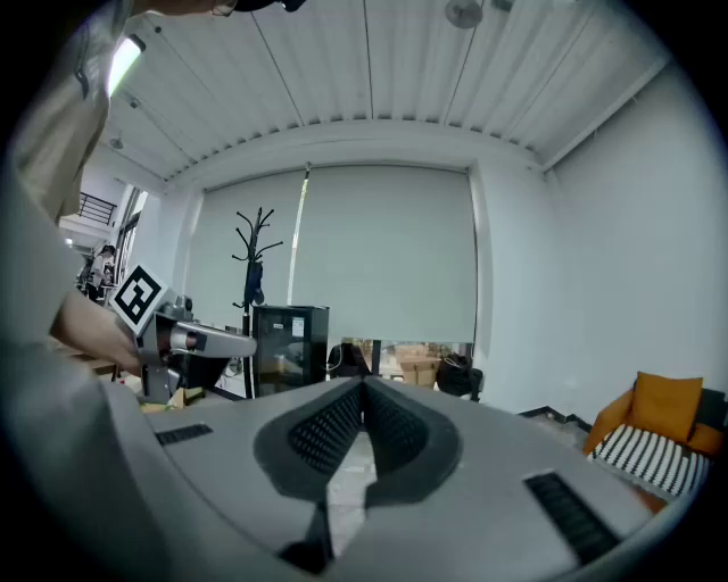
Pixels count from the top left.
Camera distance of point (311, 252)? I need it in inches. It's 63.8 in away.
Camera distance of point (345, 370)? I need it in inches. It's 54.3 in away.
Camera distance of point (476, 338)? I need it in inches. It's 57.0 in away.
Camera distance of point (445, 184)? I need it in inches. It's 62.0 in away.
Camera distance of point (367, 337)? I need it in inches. It's 59.9 in away.
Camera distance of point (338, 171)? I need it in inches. It's 66.0 in away.
